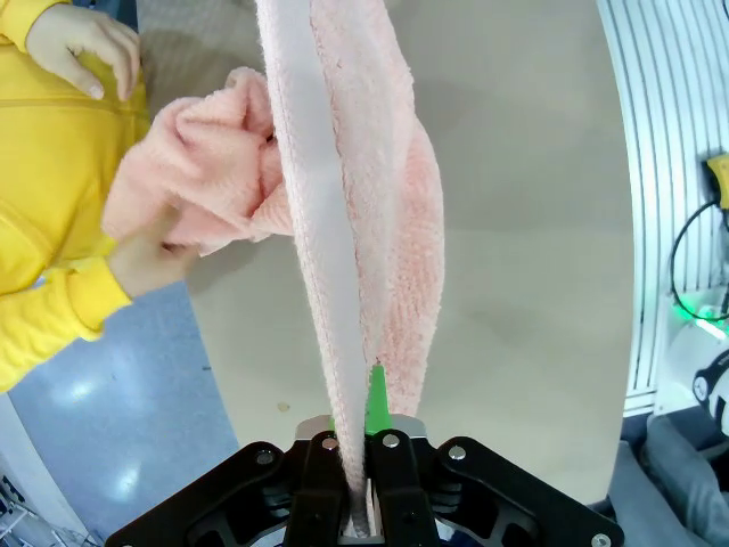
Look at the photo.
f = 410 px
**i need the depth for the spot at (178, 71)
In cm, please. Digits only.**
46.3

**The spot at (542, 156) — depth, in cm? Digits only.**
42.7

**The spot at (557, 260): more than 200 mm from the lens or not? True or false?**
True

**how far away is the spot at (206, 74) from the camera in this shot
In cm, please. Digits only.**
46.0

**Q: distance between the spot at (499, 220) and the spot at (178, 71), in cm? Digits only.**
45.4

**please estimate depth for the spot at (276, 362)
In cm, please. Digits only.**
56.1

